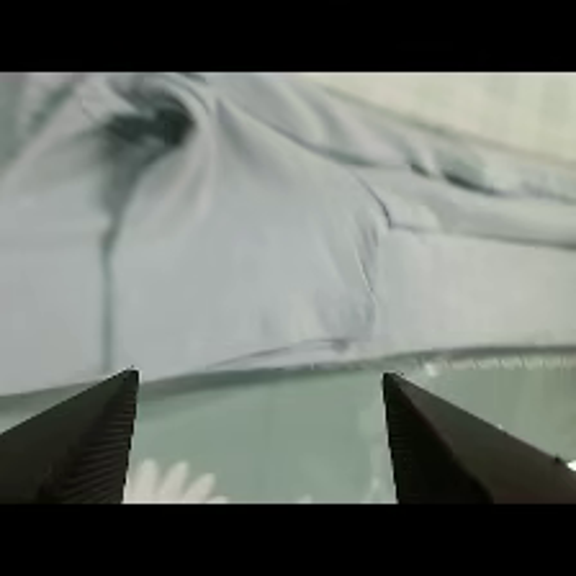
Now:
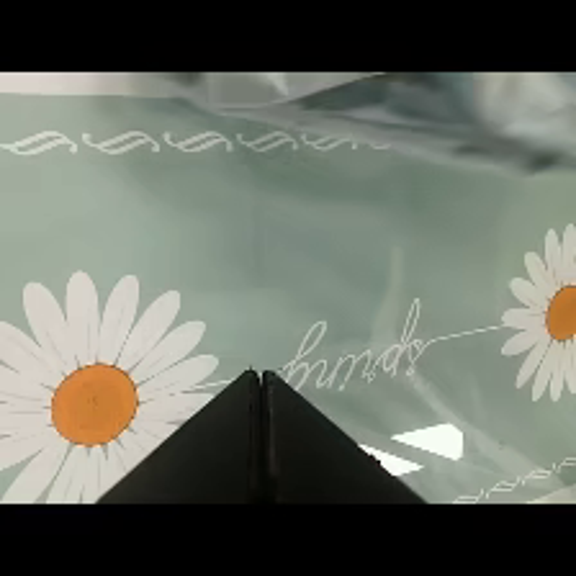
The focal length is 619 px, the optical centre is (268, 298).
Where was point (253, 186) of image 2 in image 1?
[281, 403]
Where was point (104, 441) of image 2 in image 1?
out of view
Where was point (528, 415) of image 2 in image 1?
out of view
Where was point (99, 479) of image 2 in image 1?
out of view
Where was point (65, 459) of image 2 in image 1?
out of view
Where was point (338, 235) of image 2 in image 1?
[332, 439]
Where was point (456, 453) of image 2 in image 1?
out of view
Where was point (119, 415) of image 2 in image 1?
out of view
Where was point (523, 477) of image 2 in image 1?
out of view
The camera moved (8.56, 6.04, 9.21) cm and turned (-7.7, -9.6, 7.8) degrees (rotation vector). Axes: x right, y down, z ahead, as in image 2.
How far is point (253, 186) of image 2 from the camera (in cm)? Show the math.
Match in image 1: (281, 403)
Lens distortion: small
With the camera's turn undone = (281, 403) rotated by (7.7, 9.6, -7.8) degrees = (394, 310)
Shift in x = 394 - 253 = 141 px
Pixels from centre = 394 - 268 = 126 px
Depth = (focal length * move right - pixels from centre * move ahead) / shift = (619 * 8.56 - 126 * 9.21) / 141 = (5298.64 - 1160.46) / 141 = 4138.18 / 141 = 29.3 cm
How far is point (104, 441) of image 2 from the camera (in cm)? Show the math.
Match in image 1: out of view, so can't triangulate
Depth by eye: about 27.8 cm
